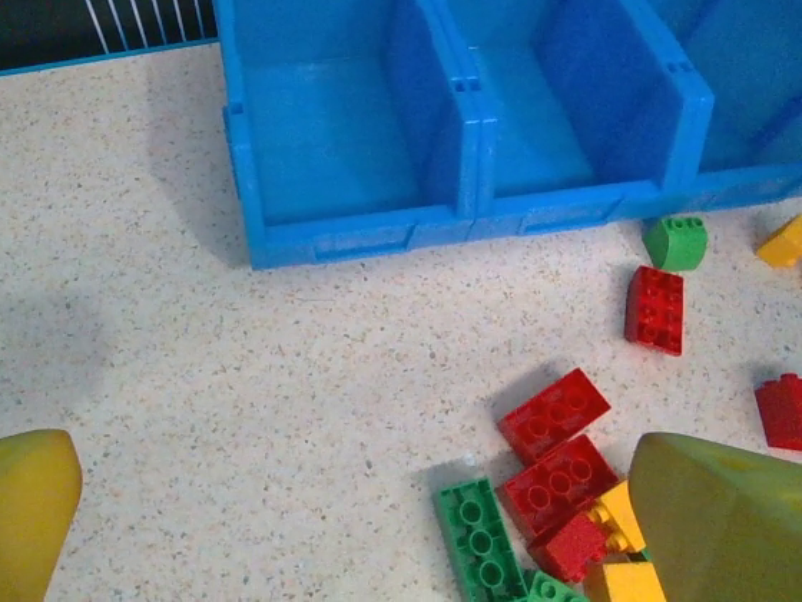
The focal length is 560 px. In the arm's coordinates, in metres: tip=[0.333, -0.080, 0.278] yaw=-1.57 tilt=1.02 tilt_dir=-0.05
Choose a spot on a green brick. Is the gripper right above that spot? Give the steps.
Green brick: pixel (484, 565)
Where the gripper would land: (318, 557)
Offset right in the picture ≈ 0.092 m
Offset up in the picture ≈ -0.004 m
Picture right, in the arm's axes = (cos(yaw), sin(yaw)) = (cos(-1.57), sin(-1.57)) = (0.001, -1.000)
Picture up, in the arm's axes = (-sin(yaw), cos(yaw)) = (1.000, 0.001)
Move = offset right * picture right + offset up * picture up = 0.092 * (0.001, -1.000) + (-0.004) * (1.000, 0.001) = (-0.004, -0.092) m
New position = tip + move = (0.333, -0.080) + (-0.004, -0.092) = (0.329, -0.172) m
Distance to move = sqrt((-0.004)^2 + (-0.092)^2) = 0.092 m
Lined up (within 0.02 m)? 0.092 >= 0.02, so no
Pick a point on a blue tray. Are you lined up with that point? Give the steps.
Blue tray: pixel (434, 89)
Where the gripper would land: (318, 557)
Offset right in the picture ≈ 0.070 m
Offset up in the picture ≈ 0.281 m
Picture right, in the arm's axes = (cos(yaw), sin(yaw)) = (cos(-1.57), sin(-1.57)) = (0.001, -1.000)
Picture up, in the arm's axes = (-sin(yaw), cos(yaw)) = (1.000, 0.001)
Move = offset right * picture right + offset up * picture up = 0.070 * (0.001, -1.000) + 0.281 * (1.000, 0.001) = (0.281, -0.070) m
New position = tip + move = (0.333, -0.080) + (0.281, -0.070) = (0.614, -0.150) m
Distance to move = sqrt(0.281^2 + (-0.070)^2) = 0.290 m
Lined up (within 0.02 m)? 0.290 >= 0.02, so no
